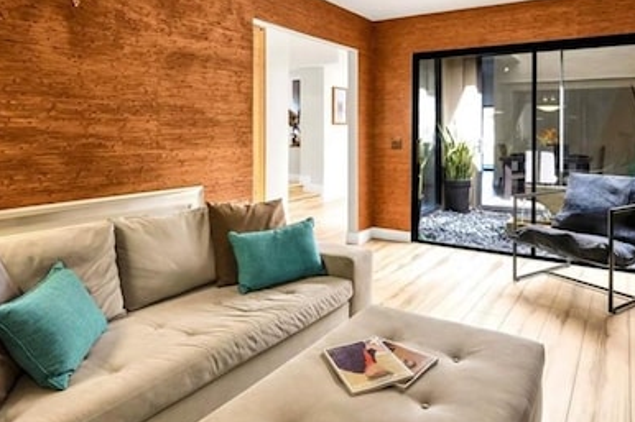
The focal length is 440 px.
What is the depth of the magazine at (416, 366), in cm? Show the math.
Opposite edges: (384, 341), (437, 363)
Real size ~ 20.4 cm
Size in pixels = sqrt((437 - 384)**2 + (363 - 341)**2) = 57 px
Distance from the camera = focal length * real size / size in pixels = 440 * 20.4 / 57 = 157.5 cm
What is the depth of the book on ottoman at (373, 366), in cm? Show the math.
Opposite edges: (323, 353), (413, 376)
Real size ~ 31.7 cm
Size in pixels = sqrt((413 - 323)**2 + (376 - 353)**2) = 93 px
Distance from the camera = focal length * real size / size in pixels = 440 * 31.7 / 93 = 150.0 cm
